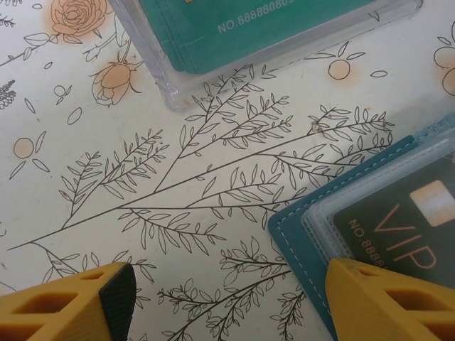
Q: Held up as a printed transparency and seen from its printed side, which side of the teal card at (212, 33) would the black VIP card at (399, 230) be on, right or left?
A: Right.
Q: Suppose the gripper picks items starting from the bottom of the frame and working up. Which of the teal card at (212, 33) or the black VIP card at (399, 230) does it pick first?
A: The black VIP card.
Q: Suppose a bug flipped the camera feed horizontally. Would the teal card at (212, 33) then show up to the right or left of the black VIP card at (399, 230)?
A: Right.
